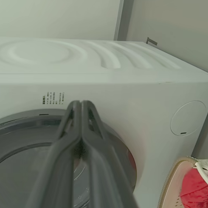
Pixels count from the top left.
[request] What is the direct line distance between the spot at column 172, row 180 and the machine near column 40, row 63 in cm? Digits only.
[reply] 44.0
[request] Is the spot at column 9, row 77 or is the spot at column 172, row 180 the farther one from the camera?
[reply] spot at column 172, row 180
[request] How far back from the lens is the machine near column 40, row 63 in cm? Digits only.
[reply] 50.4
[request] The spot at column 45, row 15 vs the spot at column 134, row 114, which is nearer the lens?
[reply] spot at column 134, row 114
